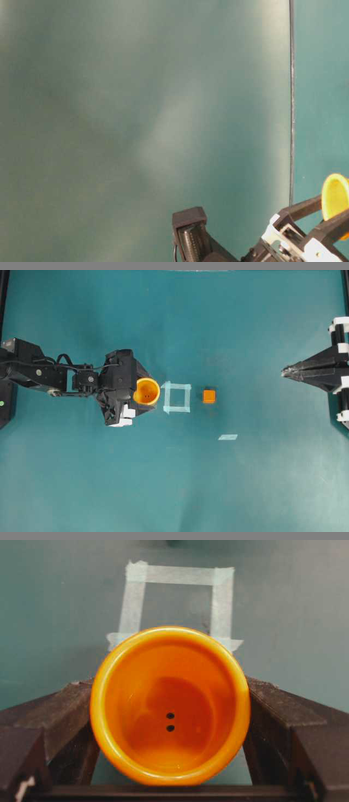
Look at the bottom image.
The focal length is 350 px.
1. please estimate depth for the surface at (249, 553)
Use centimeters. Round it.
21 cm.
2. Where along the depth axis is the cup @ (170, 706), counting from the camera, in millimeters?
It's about 153 mm away.
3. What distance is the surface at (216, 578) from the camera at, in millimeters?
The camera is 203 mm from the surface at (216, 578).
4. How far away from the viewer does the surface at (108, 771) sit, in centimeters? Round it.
17 cm from the camera.
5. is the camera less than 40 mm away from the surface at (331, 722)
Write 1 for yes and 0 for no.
0
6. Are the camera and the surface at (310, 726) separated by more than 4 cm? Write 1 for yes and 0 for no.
1
